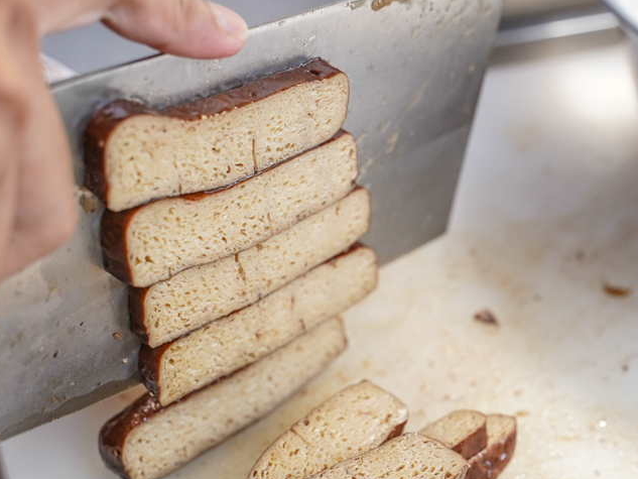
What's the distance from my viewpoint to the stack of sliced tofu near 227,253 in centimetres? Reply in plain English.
Approximately 34.0 cm.

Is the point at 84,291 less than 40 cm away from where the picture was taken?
Yep.

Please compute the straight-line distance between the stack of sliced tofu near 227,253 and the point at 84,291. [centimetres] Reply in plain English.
They're about 4.2 cm apart.

